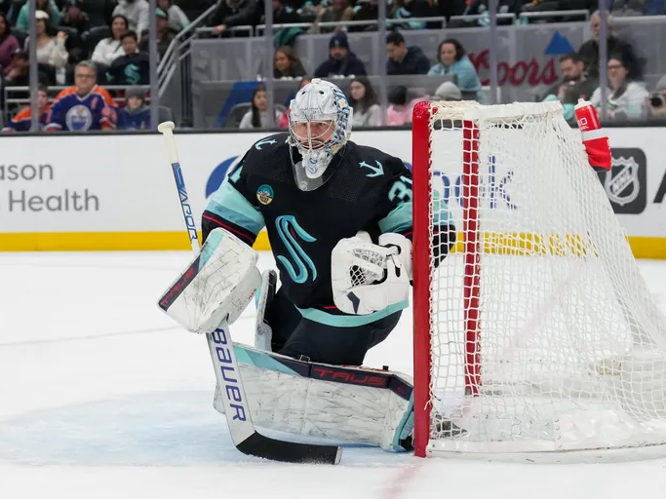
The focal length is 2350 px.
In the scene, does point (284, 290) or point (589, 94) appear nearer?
point (284, 290)

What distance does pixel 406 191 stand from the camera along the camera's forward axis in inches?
229

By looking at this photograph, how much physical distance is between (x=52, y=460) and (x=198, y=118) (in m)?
10.0

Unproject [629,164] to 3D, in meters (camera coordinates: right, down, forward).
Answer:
(1.76, -0.51, 13.95)

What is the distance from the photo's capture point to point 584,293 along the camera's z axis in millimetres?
5852

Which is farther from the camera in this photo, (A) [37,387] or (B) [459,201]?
(A) [37,387]

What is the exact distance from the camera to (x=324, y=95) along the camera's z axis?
224 inches

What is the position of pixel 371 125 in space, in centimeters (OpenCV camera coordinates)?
(25, -80, 1514)

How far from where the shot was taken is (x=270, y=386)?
5.90 metres

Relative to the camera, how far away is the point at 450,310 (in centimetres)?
577

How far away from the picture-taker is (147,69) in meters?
15.6

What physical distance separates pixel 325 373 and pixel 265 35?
31.6 feet

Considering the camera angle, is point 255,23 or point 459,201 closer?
point 459,201

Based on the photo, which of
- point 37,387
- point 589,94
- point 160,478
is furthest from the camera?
point 589,94

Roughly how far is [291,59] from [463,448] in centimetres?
990

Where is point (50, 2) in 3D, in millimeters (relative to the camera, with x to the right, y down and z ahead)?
(-1963, -1716, 16308)

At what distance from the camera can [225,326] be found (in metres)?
5.71

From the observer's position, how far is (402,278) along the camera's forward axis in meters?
5.48

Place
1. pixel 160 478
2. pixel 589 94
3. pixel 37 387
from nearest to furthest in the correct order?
pixel 160 478
pixel 37 387
pixel 589 94

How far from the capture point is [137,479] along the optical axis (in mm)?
5276

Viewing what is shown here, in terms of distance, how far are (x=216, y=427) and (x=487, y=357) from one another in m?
0.86

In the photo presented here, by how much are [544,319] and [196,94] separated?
9.90 meters

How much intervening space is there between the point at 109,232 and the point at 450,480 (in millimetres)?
10744
